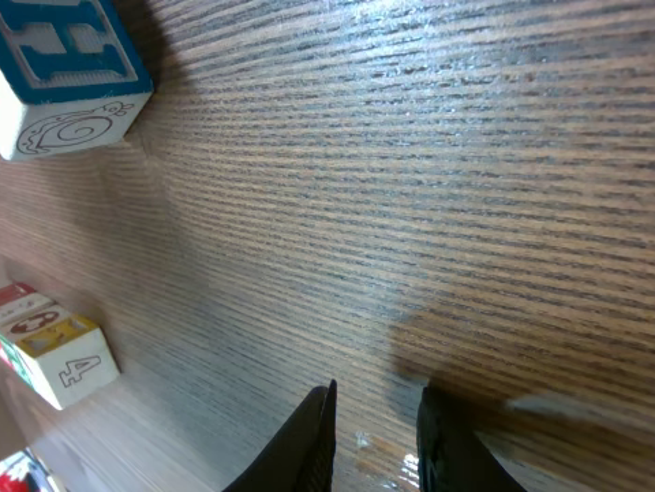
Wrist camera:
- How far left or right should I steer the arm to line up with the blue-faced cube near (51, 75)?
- That's 7.1 cm to the left.
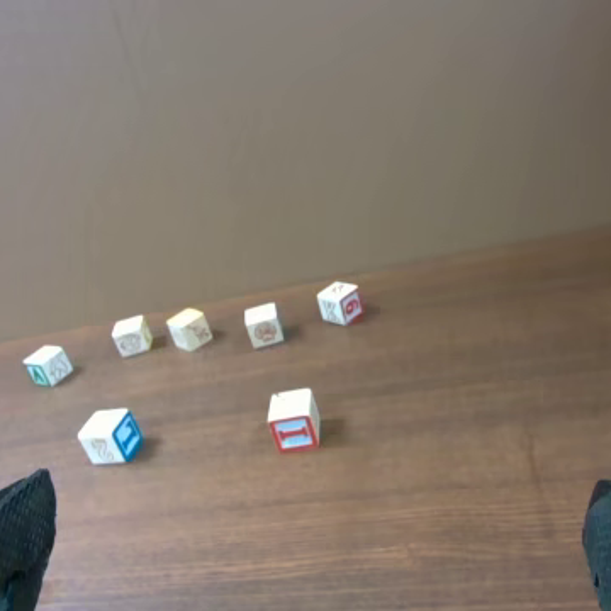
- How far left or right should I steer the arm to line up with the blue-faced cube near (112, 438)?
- That's 15.6 cm to the left.
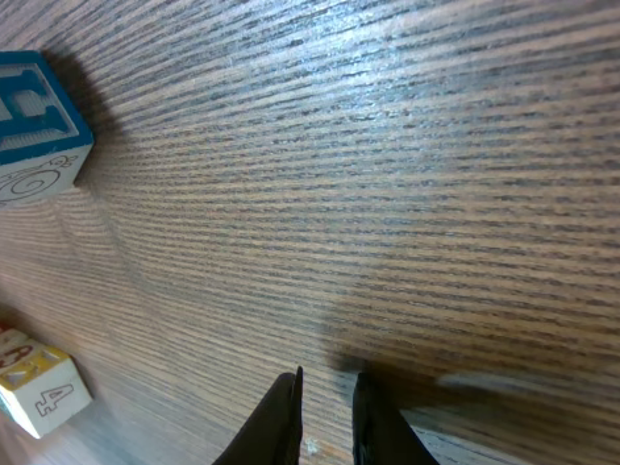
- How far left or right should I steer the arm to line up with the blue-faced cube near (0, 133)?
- That's 8.0 cm to the left.
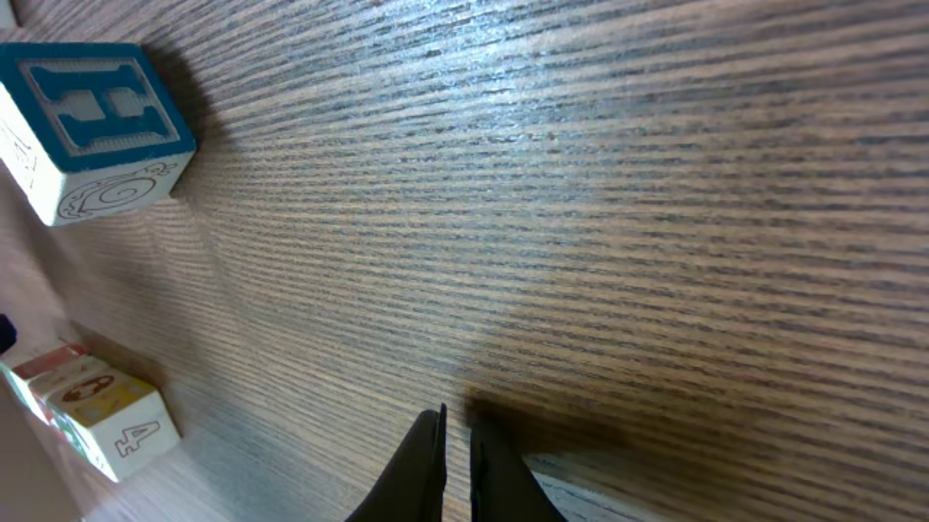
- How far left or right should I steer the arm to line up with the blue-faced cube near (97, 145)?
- That's 7.9 cm to the left.
